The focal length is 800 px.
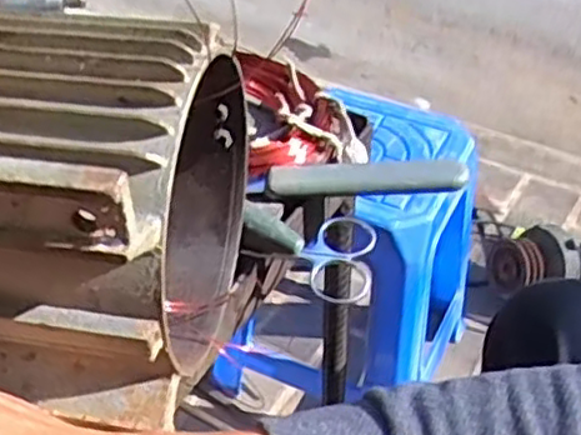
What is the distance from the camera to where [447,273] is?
4.627ft

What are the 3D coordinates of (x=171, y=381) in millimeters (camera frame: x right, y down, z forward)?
(-53, 74, 353)

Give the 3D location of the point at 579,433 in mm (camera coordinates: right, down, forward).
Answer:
(110, 83, 310)

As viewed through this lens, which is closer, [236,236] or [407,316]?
[236,236]

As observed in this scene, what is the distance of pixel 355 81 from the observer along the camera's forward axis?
2.58 meters

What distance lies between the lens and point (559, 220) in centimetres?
180.0

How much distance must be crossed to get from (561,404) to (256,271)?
203 millimetres

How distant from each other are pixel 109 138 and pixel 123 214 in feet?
0.18

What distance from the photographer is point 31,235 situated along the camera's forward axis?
0.929 feet

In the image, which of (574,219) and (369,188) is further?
(574,219)

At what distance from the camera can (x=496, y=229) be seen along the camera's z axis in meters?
1.75

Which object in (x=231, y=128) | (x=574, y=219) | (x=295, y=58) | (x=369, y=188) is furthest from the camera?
(x=295, y=58)

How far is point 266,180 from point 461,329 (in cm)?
106.2

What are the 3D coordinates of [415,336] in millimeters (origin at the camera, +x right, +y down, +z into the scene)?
(187, 180, 1213)

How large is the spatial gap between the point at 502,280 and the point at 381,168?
1.05 m

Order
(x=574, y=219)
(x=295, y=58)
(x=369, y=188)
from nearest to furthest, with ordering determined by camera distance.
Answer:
(x=369, y=188) < (x=574, y=219) < (x=295, y=58)

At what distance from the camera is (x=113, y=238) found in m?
0.27

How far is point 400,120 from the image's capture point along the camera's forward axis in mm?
1207

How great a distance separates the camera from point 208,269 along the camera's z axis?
456 mm

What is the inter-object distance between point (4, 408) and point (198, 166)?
0.595ft

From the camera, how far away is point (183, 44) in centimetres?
33.4

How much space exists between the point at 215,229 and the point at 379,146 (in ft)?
2.43

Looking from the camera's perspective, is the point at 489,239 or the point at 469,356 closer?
the point at 469,356
